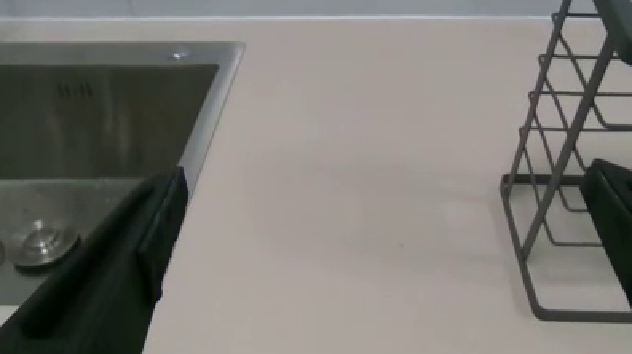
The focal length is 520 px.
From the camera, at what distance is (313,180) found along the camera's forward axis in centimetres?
47.7

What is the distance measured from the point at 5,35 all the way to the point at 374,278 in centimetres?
64.3

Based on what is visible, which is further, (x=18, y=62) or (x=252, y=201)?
(x=18, y=62)

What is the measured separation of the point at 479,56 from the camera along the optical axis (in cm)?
66.1

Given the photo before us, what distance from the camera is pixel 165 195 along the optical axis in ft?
0.395

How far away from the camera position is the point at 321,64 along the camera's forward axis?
65.1 cm

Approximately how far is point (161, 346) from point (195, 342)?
2.2 centimetres

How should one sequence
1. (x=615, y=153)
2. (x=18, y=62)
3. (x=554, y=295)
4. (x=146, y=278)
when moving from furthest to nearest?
(x=18, y=62) → (x=615, y=153) → (x=554, y=295) → (x=146, y=278)

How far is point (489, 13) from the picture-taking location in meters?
0.754

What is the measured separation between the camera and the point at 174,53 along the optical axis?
0.683 m

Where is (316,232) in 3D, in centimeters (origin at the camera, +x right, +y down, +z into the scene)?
(0.0, 4.6, 42.8)

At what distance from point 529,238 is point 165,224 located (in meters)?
0.321

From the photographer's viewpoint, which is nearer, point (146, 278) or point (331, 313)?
point (146, 278)

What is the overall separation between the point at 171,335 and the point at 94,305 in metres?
0.291

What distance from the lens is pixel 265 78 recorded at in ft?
2.056

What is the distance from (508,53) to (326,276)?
0.434 m

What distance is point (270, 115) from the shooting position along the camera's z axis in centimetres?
56.5

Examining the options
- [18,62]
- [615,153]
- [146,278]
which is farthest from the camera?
[18,62]

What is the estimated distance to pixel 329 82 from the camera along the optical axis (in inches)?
24.25

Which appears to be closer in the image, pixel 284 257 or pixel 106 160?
pixel 284 257

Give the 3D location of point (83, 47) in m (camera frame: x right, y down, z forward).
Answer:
(-0.301, -0.167, 0.705)

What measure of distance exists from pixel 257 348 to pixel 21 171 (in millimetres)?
557

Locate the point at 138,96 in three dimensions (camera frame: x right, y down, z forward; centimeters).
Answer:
(-22.5, -10.0, 68.0)
